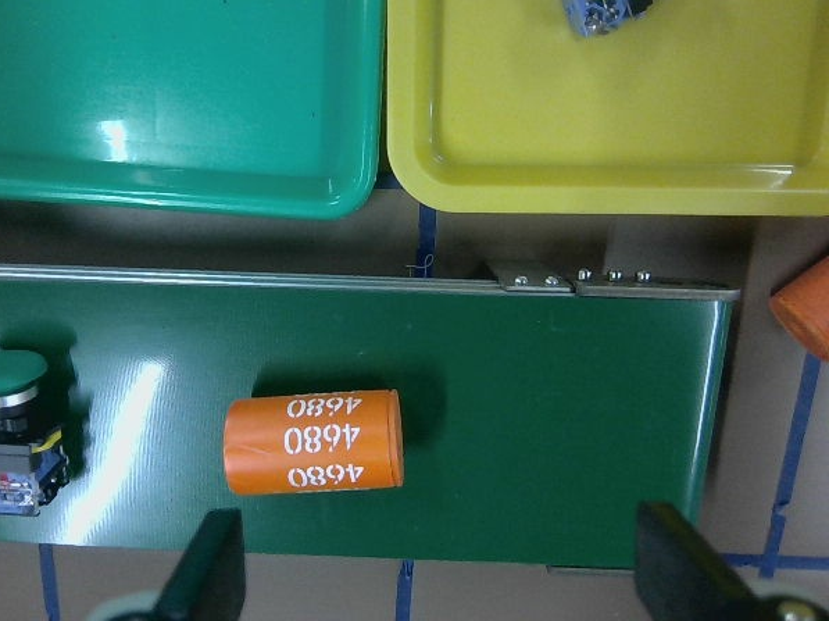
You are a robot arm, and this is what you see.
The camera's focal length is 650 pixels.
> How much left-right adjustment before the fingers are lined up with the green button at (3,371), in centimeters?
Estimate: 19.9 cm left.
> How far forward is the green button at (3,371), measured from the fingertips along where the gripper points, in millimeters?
Roughly 154 mm.
